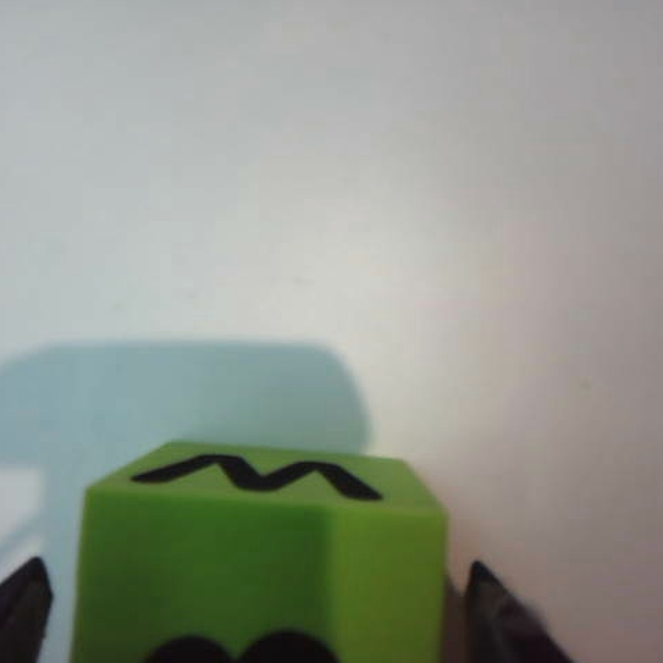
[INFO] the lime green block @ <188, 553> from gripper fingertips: 1.5 cm.
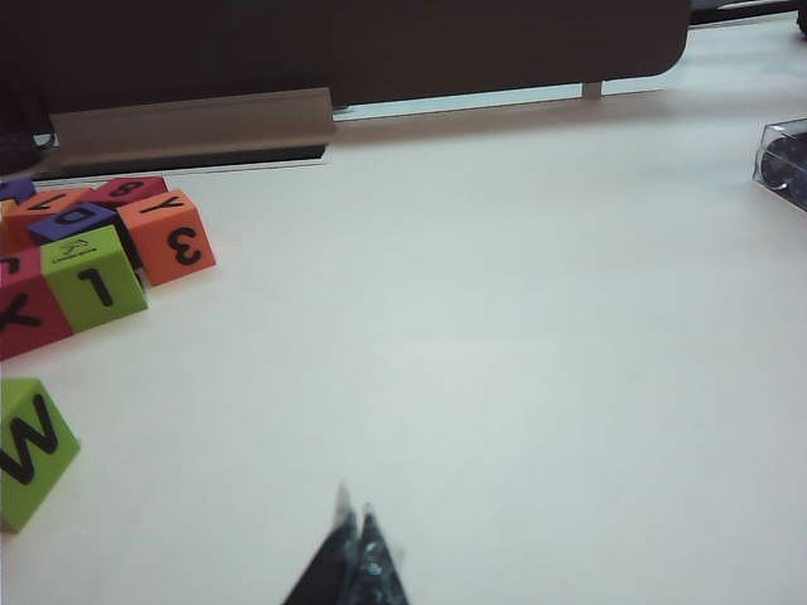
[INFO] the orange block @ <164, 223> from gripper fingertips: 38.2 cm.
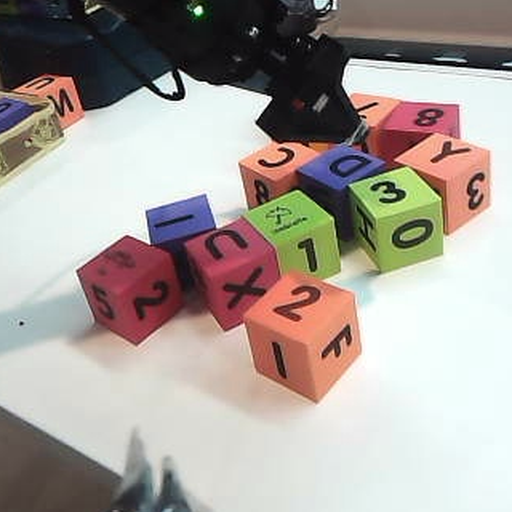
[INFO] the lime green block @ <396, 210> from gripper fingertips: 43.7 cm.
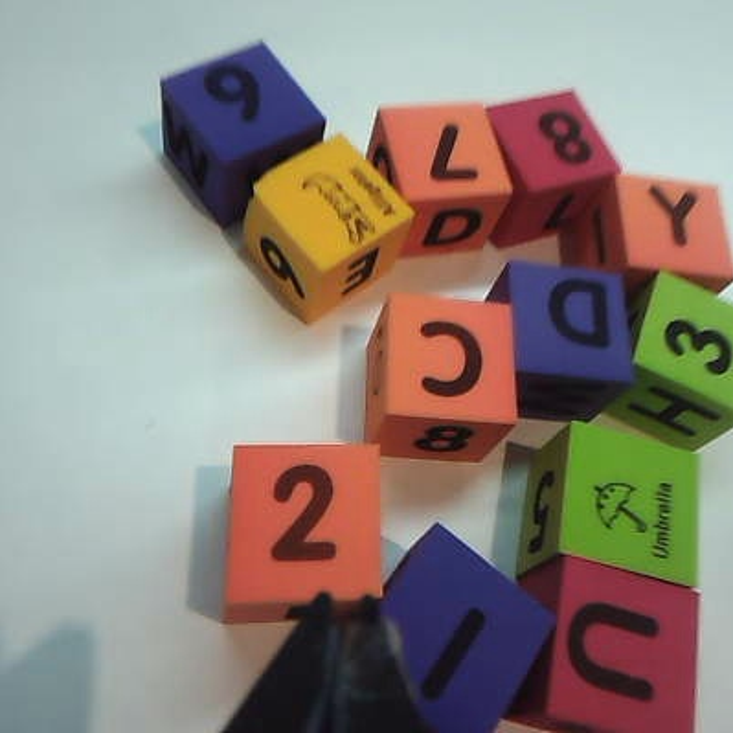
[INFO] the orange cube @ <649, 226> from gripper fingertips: 30.0 cm.
